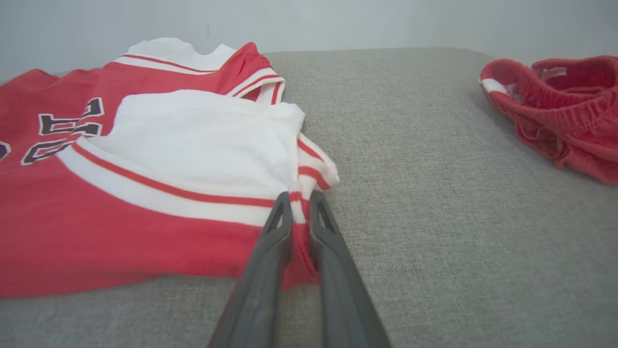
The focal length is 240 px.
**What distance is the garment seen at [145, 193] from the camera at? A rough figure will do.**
about 13 centimetres

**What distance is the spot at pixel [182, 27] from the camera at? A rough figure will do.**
about 46 centimetres

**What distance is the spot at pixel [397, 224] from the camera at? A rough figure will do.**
about 13 centimetres

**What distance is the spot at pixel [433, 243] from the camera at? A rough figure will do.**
about 12 centimetres

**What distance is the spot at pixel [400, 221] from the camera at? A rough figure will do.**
about 13 centimetres

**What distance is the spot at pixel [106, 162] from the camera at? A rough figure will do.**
about 14 centimetres

